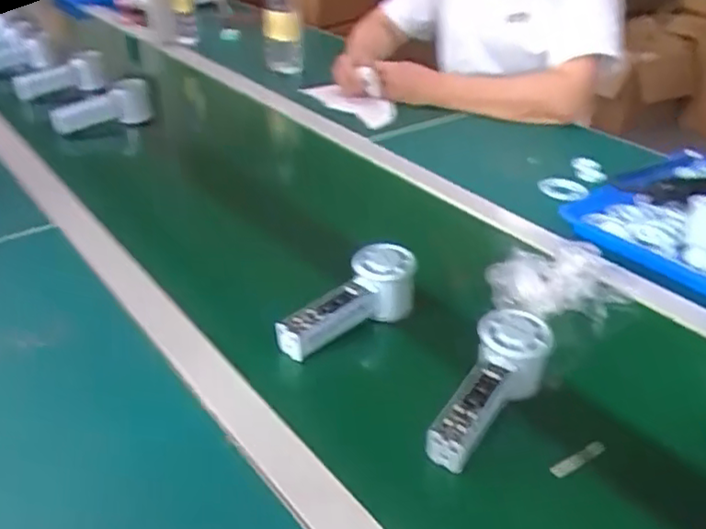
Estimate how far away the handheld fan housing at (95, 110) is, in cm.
106.7
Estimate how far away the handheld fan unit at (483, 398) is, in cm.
55.6
